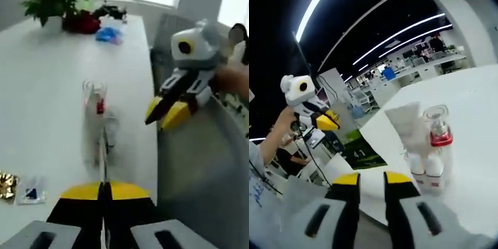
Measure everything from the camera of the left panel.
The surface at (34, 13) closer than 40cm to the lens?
nope
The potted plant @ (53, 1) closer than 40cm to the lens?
nope
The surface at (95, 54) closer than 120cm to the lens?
yep
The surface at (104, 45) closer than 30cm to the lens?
nope
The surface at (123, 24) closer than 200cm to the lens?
yep
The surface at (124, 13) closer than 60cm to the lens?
nope
